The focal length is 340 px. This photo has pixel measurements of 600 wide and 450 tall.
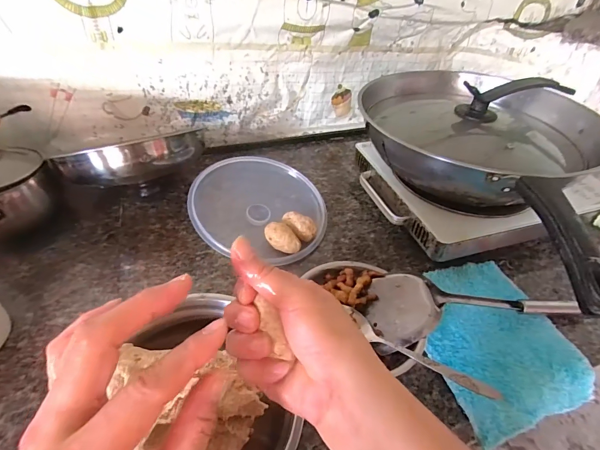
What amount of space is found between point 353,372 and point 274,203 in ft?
1.403

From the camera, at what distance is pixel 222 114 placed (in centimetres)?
67.7

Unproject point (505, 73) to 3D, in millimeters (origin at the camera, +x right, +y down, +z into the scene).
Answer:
(488, -361, 809)

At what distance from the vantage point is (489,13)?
0.727 metres

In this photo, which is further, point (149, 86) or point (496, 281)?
point (149, 86)

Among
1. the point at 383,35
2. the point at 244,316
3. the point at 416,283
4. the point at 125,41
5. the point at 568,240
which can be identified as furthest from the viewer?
the point at 383,35

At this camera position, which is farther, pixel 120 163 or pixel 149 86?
pixel 149 86

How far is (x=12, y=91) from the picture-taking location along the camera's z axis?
1.712ft

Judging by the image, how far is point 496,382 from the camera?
362mm

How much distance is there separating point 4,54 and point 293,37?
1.475 ft

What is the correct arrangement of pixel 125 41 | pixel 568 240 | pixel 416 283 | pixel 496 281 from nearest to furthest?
1. pixel 568 240
2. pixel 416 283
3. pixel 496 281
4. pixel 125 41

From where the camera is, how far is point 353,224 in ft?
1.833

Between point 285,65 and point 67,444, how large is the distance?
66.9cm

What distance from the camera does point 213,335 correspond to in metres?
0.172

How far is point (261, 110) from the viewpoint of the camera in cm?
71.0

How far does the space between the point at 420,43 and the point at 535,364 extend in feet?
2.154

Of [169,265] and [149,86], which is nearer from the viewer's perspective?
[169,265]

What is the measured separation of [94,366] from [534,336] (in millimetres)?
460

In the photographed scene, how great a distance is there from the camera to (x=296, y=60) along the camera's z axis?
26.31 inches

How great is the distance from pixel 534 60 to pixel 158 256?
0.888 meters

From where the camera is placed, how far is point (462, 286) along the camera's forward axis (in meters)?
0.463

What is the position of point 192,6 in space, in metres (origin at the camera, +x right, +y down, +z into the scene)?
(-0.169, -0.343, 0.535)

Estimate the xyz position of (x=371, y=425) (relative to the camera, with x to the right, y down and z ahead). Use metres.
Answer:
(0.040, 0.111, 0.189)
